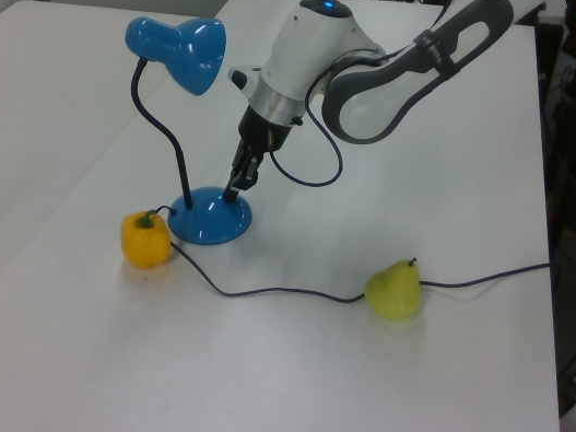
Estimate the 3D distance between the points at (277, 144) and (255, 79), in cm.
10.5
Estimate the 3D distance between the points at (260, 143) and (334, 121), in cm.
15.6
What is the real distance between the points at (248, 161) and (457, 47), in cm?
34.3
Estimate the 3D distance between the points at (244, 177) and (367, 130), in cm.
22.1
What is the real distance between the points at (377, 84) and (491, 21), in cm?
15.1
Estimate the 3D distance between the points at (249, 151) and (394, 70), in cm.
26.6
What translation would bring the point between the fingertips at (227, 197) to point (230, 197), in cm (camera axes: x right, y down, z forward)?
0.4, -0.1, -1.6
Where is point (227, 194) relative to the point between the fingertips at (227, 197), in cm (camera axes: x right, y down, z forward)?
0.0, -0.6, -2.2
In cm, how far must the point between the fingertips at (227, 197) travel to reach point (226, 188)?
2.5
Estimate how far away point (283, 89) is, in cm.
92.9
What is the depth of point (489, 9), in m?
0.793
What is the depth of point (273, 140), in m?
0.986
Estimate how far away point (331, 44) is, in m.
0.891
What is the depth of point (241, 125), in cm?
100.4
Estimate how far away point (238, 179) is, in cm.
100.0
